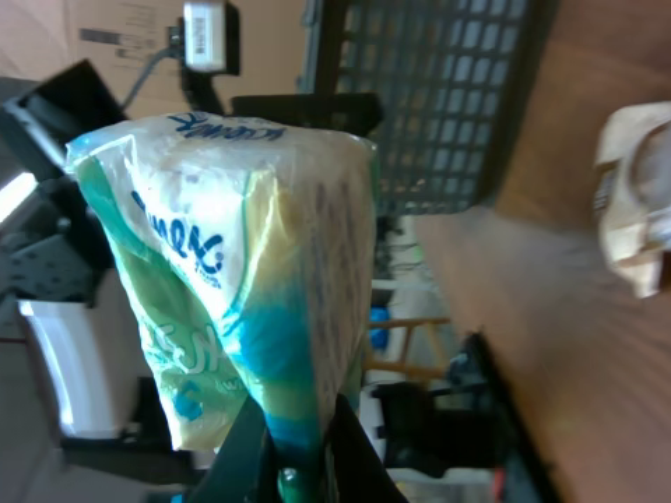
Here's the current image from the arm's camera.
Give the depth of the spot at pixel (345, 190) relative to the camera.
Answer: 8.2 cm
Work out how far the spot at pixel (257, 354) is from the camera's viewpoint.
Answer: 7.1 cm
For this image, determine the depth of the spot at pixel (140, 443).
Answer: 43.1 cm
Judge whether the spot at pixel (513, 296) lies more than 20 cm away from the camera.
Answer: Yes
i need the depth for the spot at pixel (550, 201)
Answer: 50.8 cm
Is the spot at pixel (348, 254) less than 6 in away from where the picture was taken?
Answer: Yes
